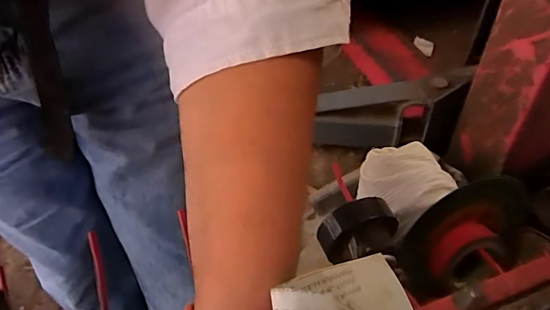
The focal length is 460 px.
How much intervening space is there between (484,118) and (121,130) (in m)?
0.880

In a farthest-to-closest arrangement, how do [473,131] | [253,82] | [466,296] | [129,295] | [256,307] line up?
[473,131], [129,295], [466,296], [253,82], [256,307]

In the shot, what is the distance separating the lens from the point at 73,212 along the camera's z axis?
0.543 metres

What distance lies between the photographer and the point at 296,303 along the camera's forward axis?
0.506ft

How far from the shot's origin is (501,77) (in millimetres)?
1001

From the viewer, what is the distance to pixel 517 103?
37.81 inches

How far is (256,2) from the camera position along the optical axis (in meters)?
0.204

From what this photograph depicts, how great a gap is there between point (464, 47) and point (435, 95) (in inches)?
36.29

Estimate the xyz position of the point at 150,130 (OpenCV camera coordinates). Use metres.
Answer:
(-0.129, -0.025, 0.470)

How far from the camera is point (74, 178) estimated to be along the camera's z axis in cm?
52.5

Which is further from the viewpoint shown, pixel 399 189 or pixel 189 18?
pixel 399 189

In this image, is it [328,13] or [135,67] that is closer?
[328,13]

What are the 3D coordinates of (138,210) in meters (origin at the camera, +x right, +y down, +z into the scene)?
(-0.156, 0.064, 0.519)

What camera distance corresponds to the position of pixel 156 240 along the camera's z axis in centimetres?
53.8

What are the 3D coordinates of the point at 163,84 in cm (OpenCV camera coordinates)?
(-11.4, -7.1, 46.2)

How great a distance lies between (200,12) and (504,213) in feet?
0.787

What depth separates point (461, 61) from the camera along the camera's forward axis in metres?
1.988

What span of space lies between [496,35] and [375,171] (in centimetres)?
79.9

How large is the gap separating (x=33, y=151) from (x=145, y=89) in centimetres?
14.2

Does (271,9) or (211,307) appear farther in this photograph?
(271,9)

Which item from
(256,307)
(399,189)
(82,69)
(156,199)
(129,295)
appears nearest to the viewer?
(256,307)

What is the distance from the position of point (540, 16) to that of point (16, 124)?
887 mm

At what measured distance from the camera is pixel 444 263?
0.315m
